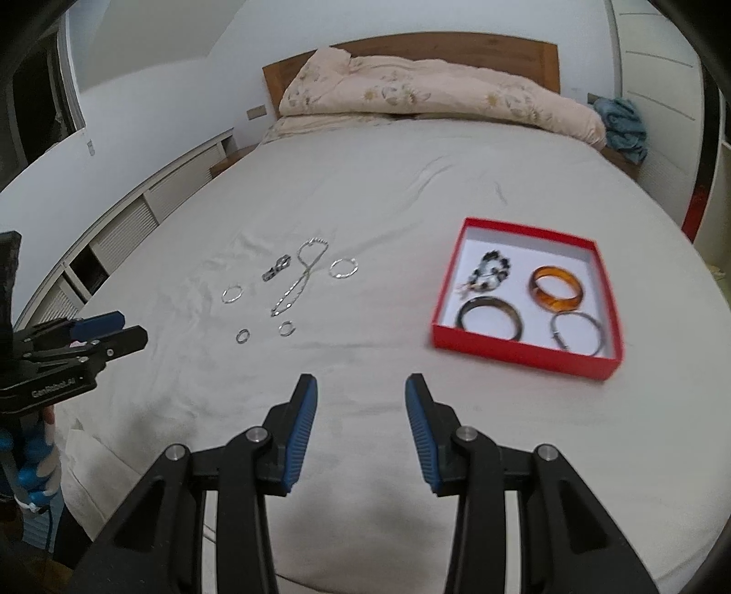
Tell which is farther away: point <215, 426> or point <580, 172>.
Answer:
Point <580, 172>.
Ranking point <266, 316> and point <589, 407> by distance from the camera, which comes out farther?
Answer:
Point <266, 316>.
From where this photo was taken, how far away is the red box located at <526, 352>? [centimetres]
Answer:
About 22.7cm.
